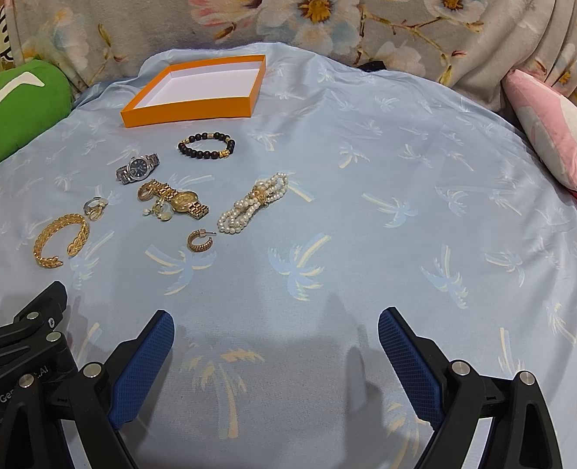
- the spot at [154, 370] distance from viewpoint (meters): 0.08
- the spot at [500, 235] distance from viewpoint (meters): 0.20
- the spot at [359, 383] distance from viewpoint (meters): 0.12
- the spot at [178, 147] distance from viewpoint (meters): 0.28
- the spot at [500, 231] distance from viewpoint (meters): 0.21
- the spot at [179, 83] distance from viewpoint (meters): 0.43
